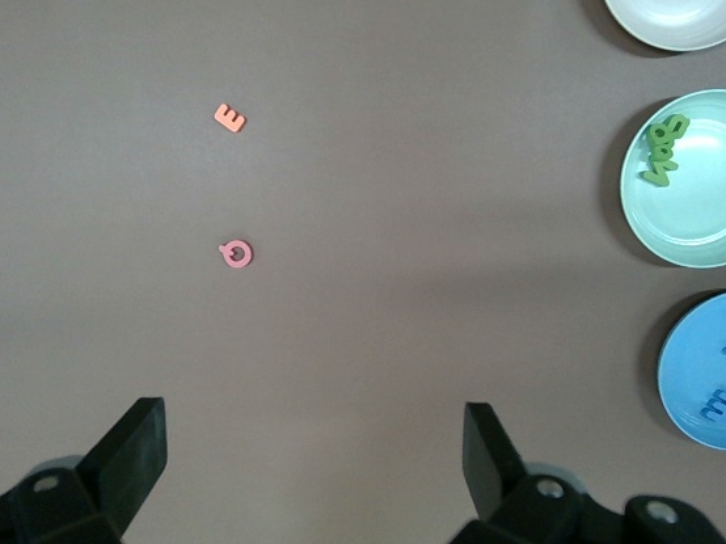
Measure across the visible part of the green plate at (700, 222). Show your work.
True size ≈ 19.3 cm
Edges: (691, 95), (691, 266)
Apparent size = 266 - 95 = 171 px
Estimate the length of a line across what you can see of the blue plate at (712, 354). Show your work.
True size ≈ 17.8 cm
Edges: (710, 299), (710, 446)
Apparent size = 446 - 299 = 147 px
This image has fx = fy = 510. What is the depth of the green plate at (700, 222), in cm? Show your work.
Depth = focal length · true size / apparent size = 510 · 19.3 / 171 = 57.6 cm
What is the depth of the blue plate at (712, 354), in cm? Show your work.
Depth = focal length · true size / apparent size = 510 · 17.8 / 147 = 61.8 cm
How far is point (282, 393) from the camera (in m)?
0.624
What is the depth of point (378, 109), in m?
0.581
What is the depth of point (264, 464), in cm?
63.6
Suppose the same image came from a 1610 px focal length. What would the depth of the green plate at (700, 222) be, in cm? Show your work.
Depth = focal length · true size / apparent size = 1610 · 19.3 / 171 = 181.7 cm
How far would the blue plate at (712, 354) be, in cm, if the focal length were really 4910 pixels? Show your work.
Depth = focal length · true size / apparent size = 4910 · 17.8 / 147 = 594.5 cm
